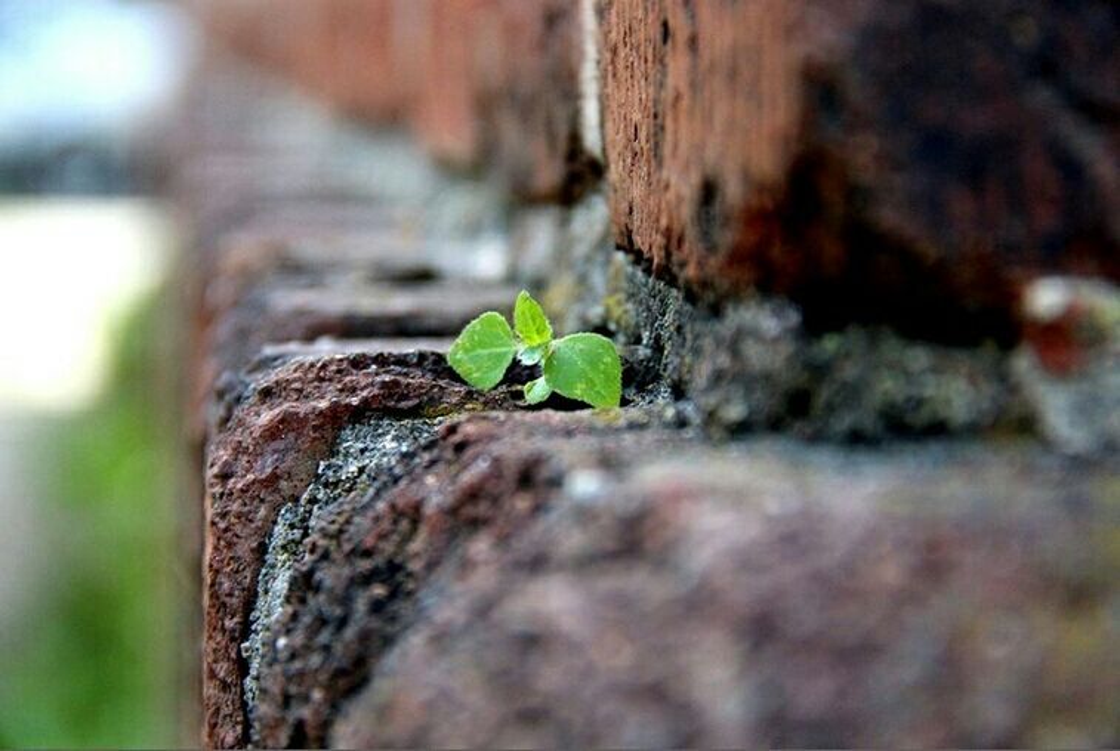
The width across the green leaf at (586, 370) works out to 1 centimetre.
